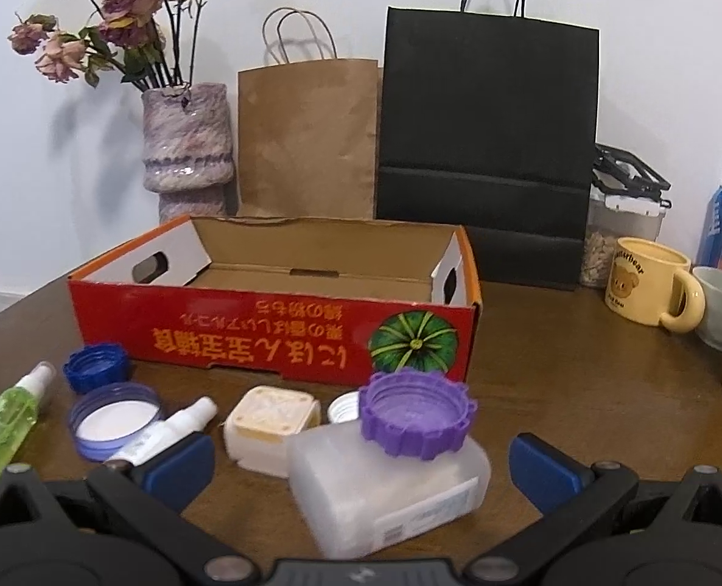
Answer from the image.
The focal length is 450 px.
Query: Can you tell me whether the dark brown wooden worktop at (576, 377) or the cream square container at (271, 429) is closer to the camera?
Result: the cream square container
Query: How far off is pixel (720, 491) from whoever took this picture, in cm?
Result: 6.3 cm
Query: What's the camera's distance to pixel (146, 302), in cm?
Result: 31.6 cm
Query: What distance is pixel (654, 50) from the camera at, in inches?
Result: 19.0 in
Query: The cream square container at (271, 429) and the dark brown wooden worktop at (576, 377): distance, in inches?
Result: 9.8 in
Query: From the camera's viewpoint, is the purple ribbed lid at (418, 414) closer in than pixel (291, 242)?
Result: yes
